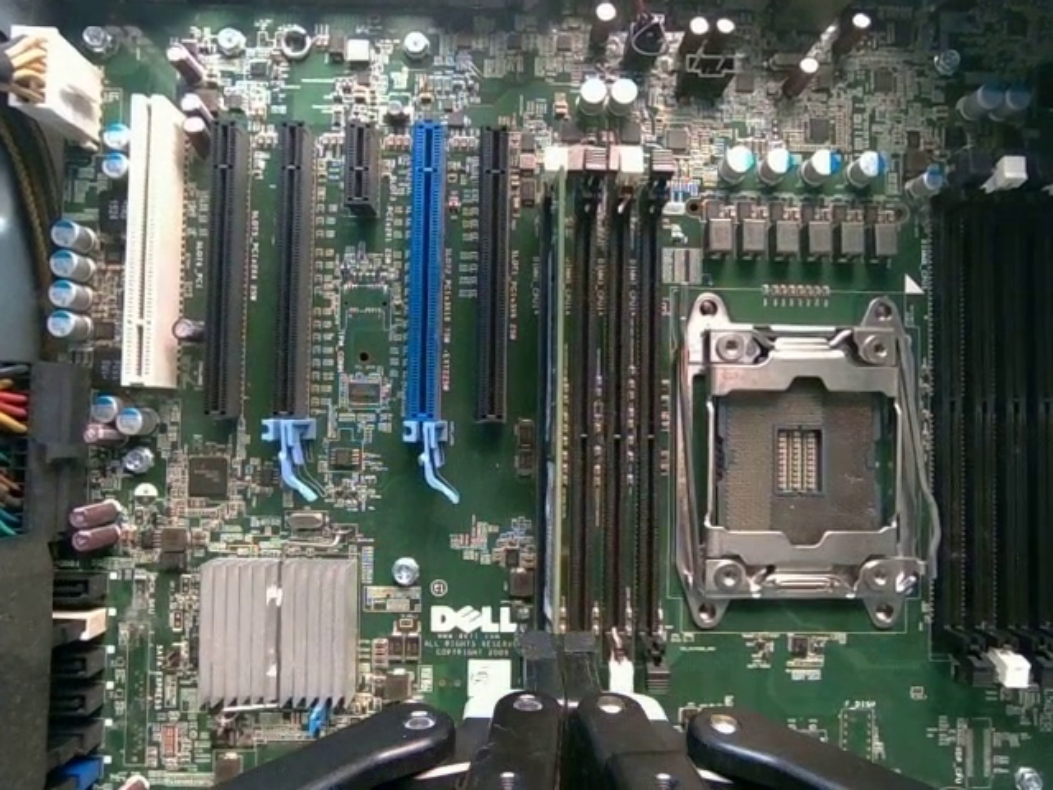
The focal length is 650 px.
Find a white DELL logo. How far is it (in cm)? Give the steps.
Pixel: (464, 619)
Endpoints: (430, 620), (510, 620)
Apparent size = 510 − 430 = 80 px
Physical size ≈ 2.5 cm
Distance = focal length × physical size / apparent size = 650 × 2.5 / 80 = 20.3 cm
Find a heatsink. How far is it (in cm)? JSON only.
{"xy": [277, 629], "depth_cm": 19.3}
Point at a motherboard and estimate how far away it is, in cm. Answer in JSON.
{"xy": [380, 545], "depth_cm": 20.2}
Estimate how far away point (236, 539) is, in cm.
20.1
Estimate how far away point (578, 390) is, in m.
0.202
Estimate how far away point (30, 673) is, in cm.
16.8
